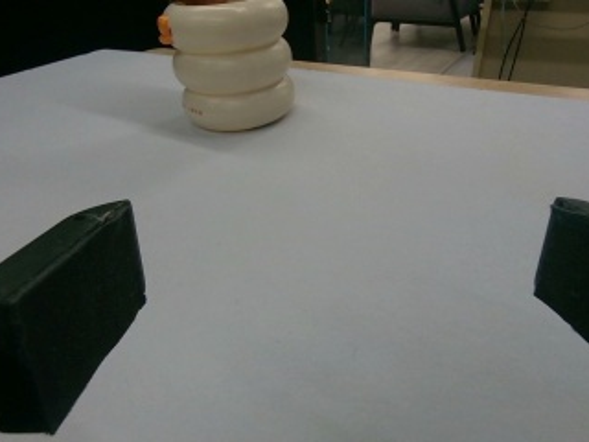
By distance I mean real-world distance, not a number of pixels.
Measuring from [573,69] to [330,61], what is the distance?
92.2 centimetres

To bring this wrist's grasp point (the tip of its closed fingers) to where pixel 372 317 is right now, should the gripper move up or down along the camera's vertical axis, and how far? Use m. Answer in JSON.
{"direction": "down", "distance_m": 0.037}

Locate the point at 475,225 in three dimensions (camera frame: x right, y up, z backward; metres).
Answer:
(0.102, -0.003, -0.221)

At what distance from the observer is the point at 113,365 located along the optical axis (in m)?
0.169

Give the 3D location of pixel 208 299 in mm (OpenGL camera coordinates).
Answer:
(-41, -38, -195)

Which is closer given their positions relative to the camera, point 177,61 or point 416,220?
point 416,220

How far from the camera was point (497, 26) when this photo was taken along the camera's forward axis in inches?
52.09

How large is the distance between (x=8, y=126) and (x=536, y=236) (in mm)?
477

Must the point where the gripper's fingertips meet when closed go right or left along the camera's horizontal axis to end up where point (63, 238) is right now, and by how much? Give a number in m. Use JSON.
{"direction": "left", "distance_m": 0.054}

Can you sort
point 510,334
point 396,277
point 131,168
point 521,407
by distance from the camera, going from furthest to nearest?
point 131,168, point 396,277, point 510,334, point 521,407

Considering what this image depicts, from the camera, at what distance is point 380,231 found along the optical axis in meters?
0.225

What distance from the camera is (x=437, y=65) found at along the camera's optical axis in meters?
2.863

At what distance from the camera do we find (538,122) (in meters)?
0.320

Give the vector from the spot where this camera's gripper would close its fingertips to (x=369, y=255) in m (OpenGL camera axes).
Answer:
(0.026, -0.012, -0.098)

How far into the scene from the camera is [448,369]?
15.2cm

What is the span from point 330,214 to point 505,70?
1433 millimetres

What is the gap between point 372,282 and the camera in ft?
0.635

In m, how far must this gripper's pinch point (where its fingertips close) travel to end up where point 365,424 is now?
0.071

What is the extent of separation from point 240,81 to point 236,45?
0.091 feet

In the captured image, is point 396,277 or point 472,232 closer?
point 396,277

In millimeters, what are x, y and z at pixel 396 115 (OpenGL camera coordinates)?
(93, 96, -358)

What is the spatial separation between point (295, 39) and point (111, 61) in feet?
3.809

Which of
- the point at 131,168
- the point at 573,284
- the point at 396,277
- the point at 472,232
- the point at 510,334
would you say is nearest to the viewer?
the point at 573,284

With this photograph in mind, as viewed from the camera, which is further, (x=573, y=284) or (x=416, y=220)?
(x=416, y=220)

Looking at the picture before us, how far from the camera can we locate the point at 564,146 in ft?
0.930

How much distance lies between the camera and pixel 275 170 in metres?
0.293
